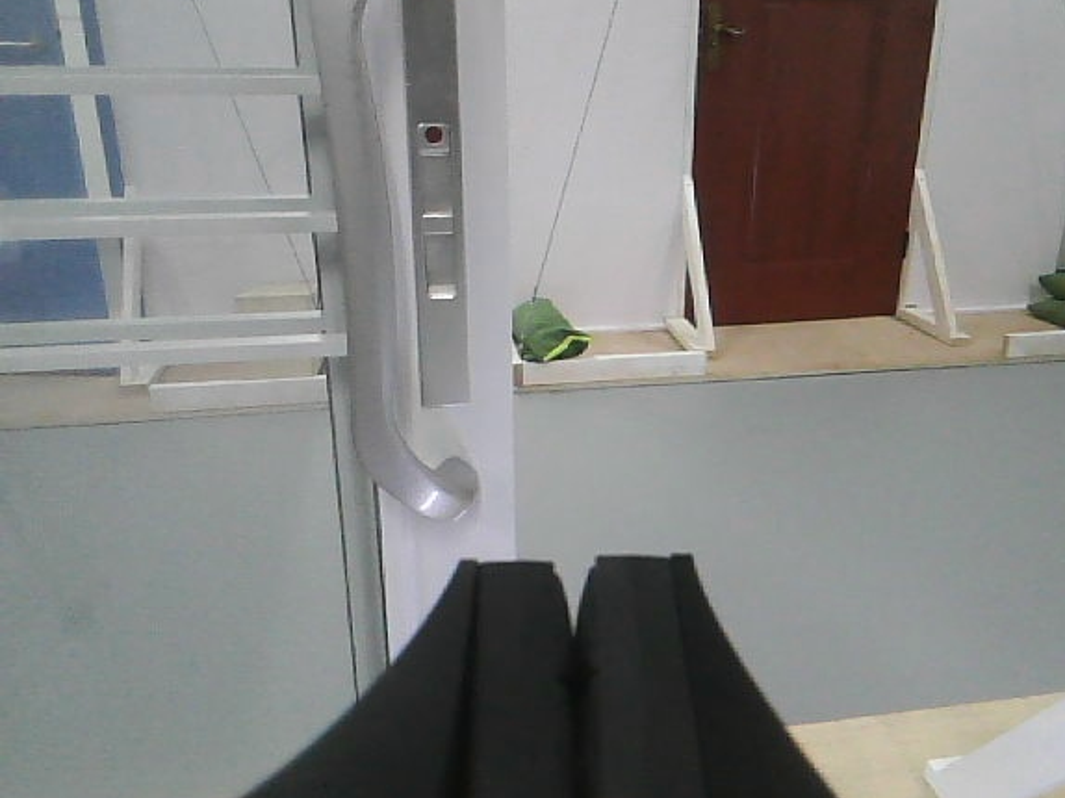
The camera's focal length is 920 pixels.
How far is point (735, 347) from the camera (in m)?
3.173
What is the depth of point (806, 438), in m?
2.470
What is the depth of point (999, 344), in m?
3.083
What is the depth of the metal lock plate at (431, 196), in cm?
46.0
